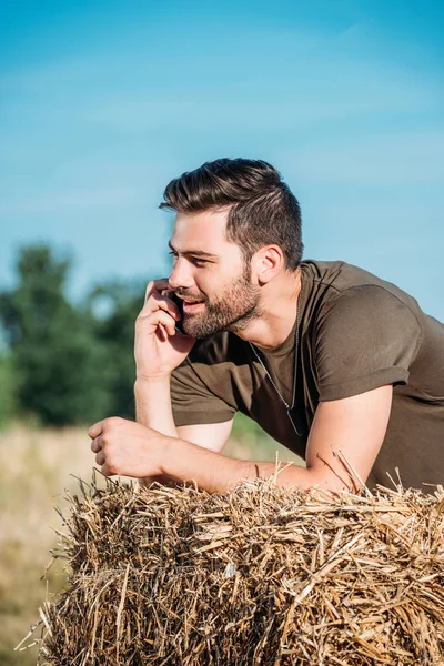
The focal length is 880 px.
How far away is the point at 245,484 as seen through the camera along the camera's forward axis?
2744 mm

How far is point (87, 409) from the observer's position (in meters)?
37.8

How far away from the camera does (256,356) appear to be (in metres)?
3.95

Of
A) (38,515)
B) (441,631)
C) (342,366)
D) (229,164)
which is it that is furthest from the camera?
(38,515)

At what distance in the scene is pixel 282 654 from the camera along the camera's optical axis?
2346 mm

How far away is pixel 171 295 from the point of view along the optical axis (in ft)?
13.2

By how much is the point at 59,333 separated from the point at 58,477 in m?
23.3

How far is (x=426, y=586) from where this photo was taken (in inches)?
95.8

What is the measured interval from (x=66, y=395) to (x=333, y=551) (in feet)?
119

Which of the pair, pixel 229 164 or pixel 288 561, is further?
pixel 229 164

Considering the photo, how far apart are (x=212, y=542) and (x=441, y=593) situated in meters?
0.67

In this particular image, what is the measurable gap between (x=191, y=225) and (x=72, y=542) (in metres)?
1.33

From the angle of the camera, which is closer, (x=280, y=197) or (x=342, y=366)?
(x=342, y=366)

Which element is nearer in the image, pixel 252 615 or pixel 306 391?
pixel 252 615

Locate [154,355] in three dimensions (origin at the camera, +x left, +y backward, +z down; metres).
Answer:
(0.30, -3.92, 0.10)

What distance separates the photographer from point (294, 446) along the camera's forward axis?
13.6 ft

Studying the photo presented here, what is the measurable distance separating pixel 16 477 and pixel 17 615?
757 centimetres

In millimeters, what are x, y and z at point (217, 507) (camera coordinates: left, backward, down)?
(15, -2719, 539)

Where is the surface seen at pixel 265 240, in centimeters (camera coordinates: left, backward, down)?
(-18, -363, -38)

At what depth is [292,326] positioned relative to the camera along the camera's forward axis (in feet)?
12.0

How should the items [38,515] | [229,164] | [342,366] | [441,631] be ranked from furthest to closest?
[38,515], [229,164], [342,366], [441,631]

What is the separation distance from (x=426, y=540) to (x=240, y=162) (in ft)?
6.23

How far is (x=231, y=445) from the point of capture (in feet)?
77.2
